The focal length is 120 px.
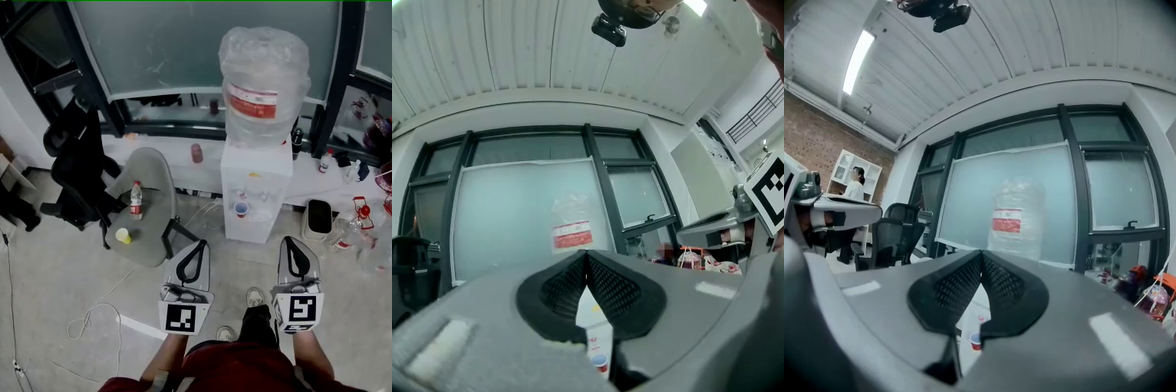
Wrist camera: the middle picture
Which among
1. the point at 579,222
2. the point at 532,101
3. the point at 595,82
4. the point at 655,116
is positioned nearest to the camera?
the point at 579,222

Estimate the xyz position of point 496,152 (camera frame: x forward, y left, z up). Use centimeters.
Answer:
(130.6, 116.1, 54.9)

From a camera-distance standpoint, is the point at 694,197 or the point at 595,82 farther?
the point at 595,82

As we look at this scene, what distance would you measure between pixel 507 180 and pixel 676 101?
299.0 centimetres

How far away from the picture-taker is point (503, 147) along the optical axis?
1350 millimetres

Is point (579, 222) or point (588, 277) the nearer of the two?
point (588, 277)

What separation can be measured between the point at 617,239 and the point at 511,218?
3.351ft

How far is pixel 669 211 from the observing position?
4.740 ft

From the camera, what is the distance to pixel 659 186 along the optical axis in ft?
5.121

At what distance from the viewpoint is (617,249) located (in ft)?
3.610

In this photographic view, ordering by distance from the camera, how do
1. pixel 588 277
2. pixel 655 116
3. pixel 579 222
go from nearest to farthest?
pixel 588 277, pixel 579 222, pixel 655 116

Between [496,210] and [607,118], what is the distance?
1.801 meters

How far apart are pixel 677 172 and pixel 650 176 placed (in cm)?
38.2

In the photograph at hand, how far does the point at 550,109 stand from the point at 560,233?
4.855ft

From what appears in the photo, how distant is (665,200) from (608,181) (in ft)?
2.825

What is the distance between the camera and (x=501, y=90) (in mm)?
1035

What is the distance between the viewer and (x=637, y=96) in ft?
5.081

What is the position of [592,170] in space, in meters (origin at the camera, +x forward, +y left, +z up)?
(1.436, -0.049, 0.301)

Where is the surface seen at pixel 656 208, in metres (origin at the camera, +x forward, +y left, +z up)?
(1.450, -0.856, -0.159)

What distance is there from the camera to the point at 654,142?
1610mm

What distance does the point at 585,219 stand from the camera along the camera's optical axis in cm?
54.4

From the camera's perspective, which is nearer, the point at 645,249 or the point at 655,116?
the point at 645,249

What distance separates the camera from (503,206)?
1.048 m
